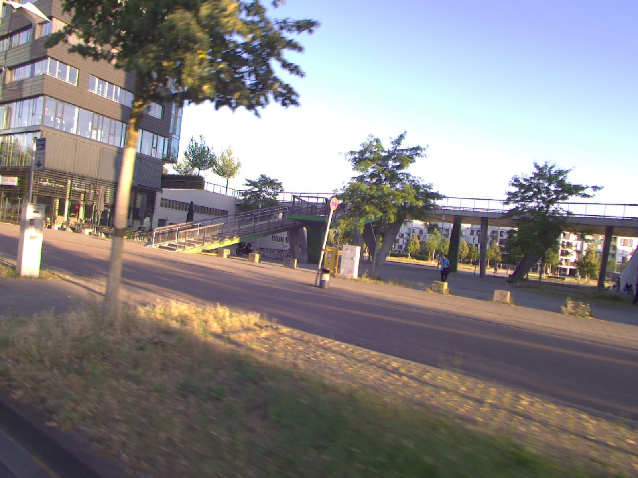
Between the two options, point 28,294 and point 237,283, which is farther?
point 237,283

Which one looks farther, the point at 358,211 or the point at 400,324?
the point at 358,211

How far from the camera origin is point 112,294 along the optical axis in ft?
14.7

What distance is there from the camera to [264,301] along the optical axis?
404 inches

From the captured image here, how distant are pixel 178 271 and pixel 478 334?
10.5 meters

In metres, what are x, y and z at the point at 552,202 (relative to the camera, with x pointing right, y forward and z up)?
(18.03, 30.85, 2.69)

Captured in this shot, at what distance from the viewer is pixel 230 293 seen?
35.9 ft

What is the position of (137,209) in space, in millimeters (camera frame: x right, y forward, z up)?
(-19130, 41170, 2954)

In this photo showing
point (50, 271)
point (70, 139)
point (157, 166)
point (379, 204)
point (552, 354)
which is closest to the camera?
point (552, 354)

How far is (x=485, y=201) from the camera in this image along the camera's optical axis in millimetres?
37741

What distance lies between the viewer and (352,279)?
17.8m

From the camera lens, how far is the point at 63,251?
57.4ft

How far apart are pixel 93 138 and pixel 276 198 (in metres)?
18.8

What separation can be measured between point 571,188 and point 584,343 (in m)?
23.7

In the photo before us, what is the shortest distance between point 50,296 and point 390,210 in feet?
46.9

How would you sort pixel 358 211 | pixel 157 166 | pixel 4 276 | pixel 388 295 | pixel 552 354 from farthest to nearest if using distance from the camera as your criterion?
pixel 157 166 > pixel 358 211 > pixel 388 295 > pixel 4 276 > pixel 552 354

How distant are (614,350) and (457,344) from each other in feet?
12.9

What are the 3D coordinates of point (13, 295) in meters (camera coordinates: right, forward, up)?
(-5.55, 6.99, -0.98)

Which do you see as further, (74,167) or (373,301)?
(74,167)

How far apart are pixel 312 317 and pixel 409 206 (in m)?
12.0

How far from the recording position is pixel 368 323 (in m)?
8.98

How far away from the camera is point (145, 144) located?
146ft

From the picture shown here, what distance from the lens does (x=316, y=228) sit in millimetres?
28170
